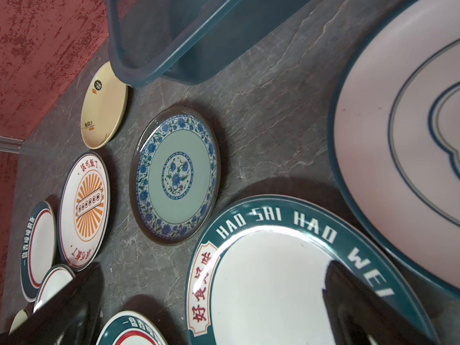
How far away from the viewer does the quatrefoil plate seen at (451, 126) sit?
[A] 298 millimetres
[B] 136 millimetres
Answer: B
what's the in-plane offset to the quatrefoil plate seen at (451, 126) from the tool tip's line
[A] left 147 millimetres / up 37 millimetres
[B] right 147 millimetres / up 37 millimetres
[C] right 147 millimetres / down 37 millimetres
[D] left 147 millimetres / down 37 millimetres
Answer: B
